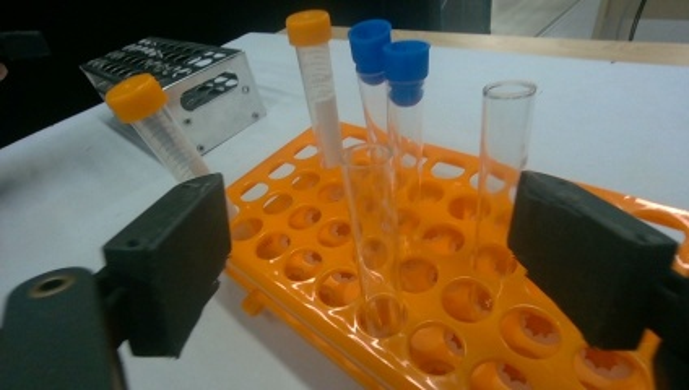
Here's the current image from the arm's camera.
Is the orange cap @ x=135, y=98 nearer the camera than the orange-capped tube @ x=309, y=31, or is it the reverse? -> the orange cap
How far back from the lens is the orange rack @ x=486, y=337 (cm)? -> 11.9cm, roughly.
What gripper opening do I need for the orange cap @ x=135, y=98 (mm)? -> Around 21mm across.
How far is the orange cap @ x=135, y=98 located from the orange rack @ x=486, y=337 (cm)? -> Approximately 15.7cm.
